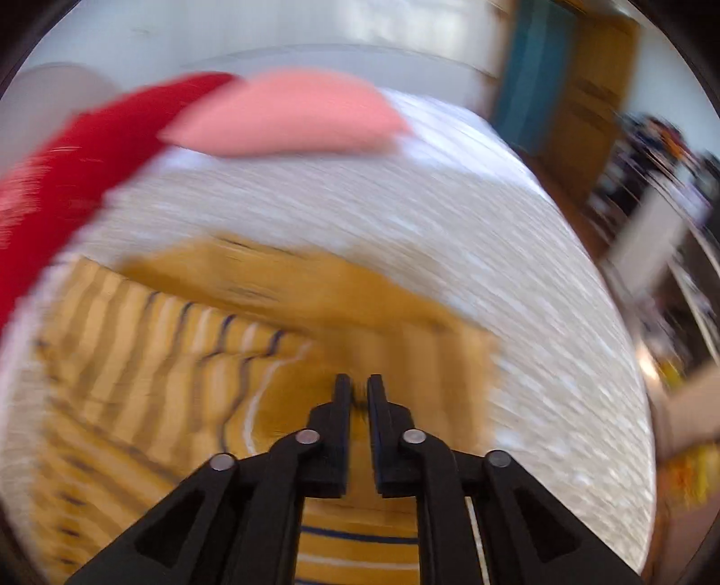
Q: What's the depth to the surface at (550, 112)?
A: Approximately 71 inches
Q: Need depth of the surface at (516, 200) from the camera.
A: Approximately 16 inches
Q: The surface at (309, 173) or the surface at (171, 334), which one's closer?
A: The surface at (171, 334)
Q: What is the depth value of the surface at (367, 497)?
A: Approximately 6 inches
